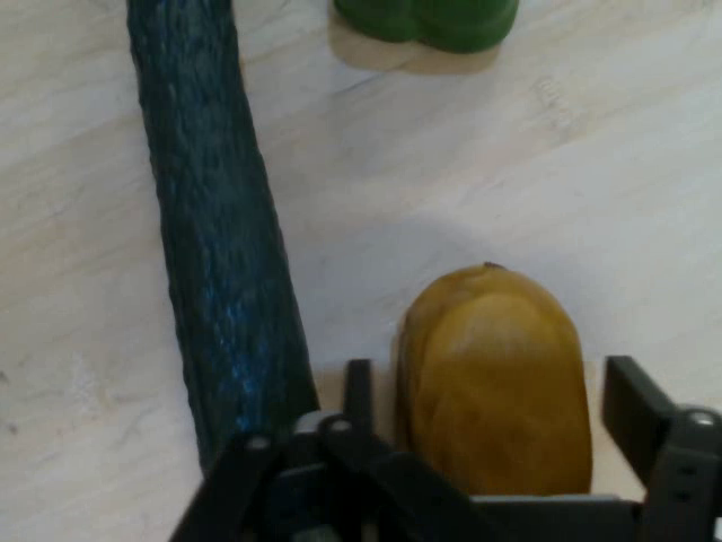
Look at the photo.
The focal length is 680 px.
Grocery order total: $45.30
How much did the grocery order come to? $45.30
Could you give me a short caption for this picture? A robot gripper reaches over a pale surface holding a cucumber, a yellow-brown rounded item and part of a green object.
Can you tell me which is farther away, point (468, 482) or point (111, 169)? Point (111, 169).
Which of the yellow-brown fruit at (496, 384) and point (419, 140) is the camera farther from? Point (419, 140).
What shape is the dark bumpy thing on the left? Long and roughly cylindrical
Say the depth of point (93, 276). Answer in centimetres. ~24.7 cm.
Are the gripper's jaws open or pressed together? The jaws are open, with a gap between them.
